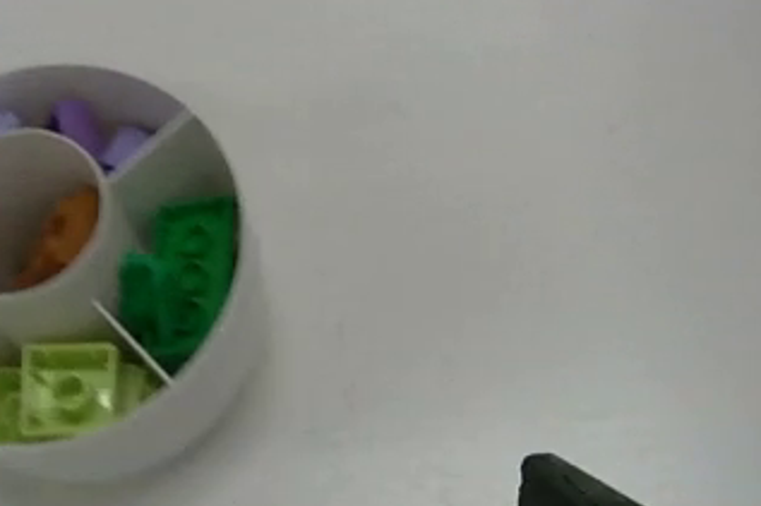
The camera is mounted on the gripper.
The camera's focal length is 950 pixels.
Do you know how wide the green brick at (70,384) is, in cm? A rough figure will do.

about 3 cm

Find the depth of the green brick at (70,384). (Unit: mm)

about 330 mm

